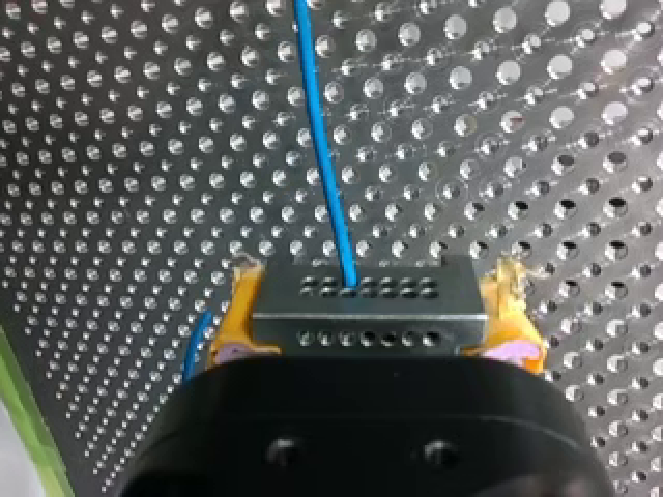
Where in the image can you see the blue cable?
[320,156]

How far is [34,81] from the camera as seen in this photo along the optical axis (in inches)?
14.36

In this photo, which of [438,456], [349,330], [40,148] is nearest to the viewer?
[438,456]

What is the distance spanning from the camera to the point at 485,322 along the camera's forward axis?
11.1 cm

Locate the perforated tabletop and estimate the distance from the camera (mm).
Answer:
(601, 156), 252 mm

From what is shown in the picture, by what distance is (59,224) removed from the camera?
0.41 m

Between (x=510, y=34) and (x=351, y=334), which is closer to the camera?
(x=351, y=334)

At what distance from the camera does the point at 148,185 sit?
1.199 ft

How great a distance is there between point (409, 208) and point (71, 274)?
0.25 metres

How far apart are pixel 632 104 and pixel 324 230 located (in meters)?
0.16

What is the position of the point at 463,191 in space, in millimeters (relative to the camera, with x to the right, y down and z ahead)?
(61, -27, 286)

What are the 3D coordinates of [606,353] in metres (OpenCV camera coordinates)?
(0.132, 0.050, 0.292)

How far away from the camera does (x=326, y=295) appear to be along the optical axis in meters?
0.12

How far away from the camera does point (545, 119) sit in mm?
255

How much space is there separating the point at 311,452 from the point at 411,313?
44mm

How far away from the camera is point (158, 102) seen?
1.101 ft

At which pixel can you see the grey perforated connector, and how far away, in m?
[365, 322], 0.112 m

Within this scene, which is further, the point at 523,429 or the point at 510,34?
the point at 510,34

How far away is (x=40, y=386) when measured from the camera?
50.9 cm

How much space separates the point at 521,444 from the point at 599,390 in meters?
0.26
